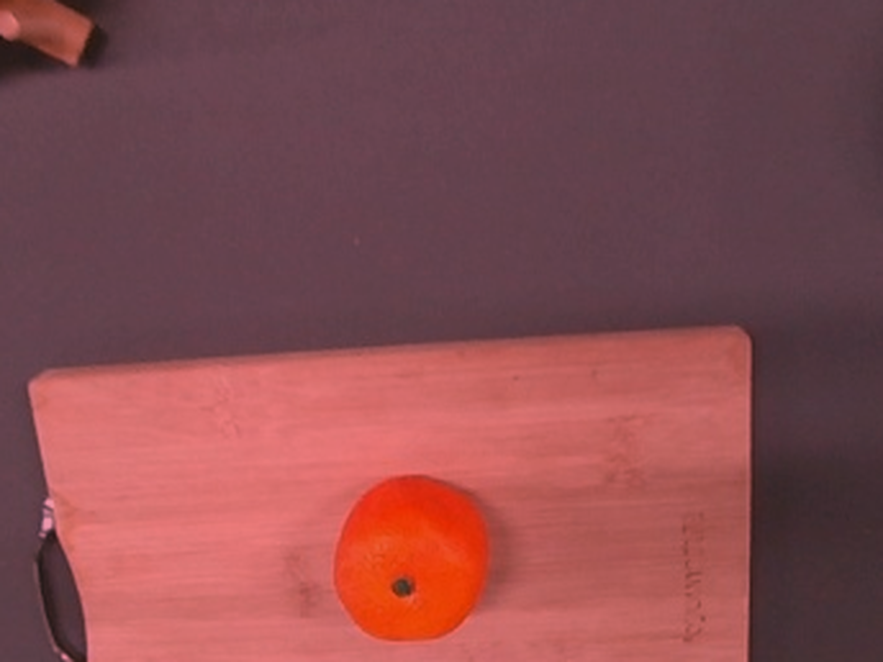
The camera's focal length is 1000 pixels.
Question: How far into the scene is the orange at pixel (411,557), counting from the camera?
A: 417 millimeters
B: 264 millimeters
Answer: A

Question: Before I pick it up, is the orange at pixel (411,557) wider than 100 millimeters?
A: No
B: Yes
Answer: A

